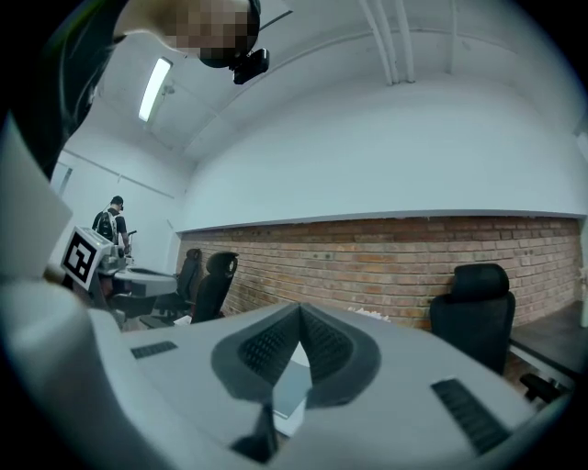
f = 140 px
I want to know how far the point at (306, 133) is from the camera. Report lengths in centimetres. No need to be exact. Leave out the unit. 110
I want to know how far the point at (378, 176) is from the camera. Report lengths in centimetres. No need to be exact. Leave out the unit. 70
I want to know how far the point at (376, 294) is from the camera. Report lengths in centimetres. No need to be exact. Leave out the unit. 68
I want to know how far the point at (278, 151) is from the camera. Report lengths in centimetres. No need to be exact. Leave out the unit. 122
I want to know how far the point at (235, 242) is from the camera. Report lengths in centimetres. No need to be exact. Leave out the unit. 140
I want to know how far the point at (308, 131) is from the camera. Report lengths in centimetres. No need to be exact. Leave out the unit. 109
